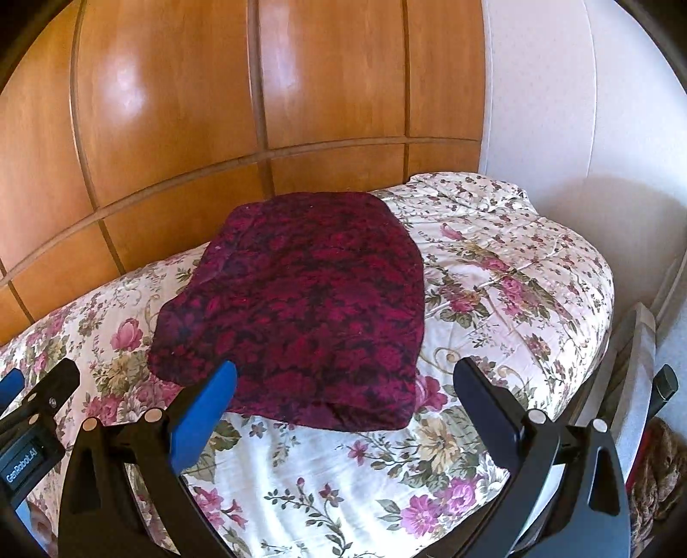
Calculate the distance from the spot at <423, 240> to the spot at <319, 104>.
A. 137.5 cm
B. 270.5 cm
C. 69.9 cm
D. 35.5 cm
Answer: D.
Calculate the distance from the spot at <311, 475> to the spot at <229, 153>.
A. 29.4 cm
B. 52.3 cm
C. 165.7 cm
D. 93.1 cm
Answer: B.
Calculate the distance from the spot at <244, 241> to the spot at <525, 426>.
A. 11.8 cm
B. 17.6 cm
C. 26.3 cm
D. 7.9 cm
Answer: C.
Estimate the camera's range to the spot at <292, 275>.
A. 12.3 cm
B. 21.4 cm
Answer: B.
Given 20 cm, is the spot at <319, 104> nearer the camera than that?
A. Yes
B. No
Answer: B.
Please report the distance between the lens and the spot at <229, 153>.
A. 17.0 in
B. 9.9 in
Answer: A.
